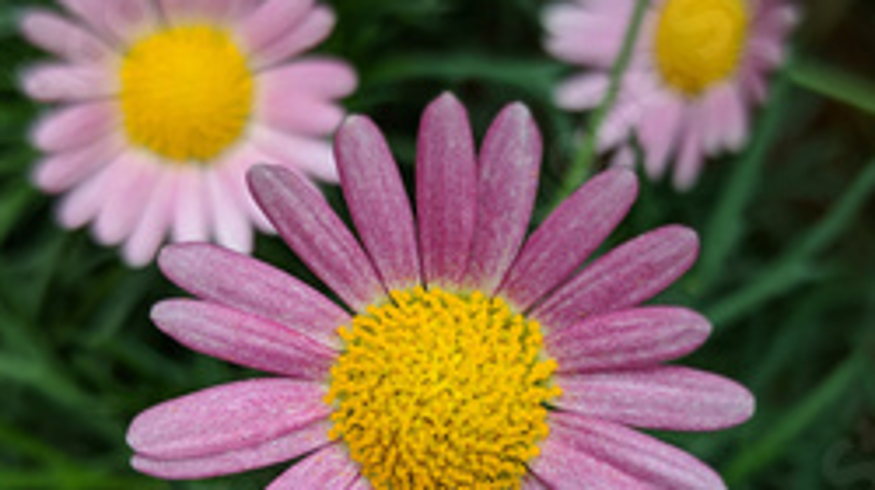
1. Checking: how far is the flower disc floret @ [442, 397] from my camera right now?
20.4 cm or so.
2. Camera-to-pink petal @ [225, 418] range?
Somewhere near 19.7 cm.
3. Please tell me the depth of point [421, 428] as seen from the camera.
That's 20.3 cm.
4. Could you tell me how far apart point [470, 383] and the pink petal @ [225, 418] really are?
It's about 1.9 cm.
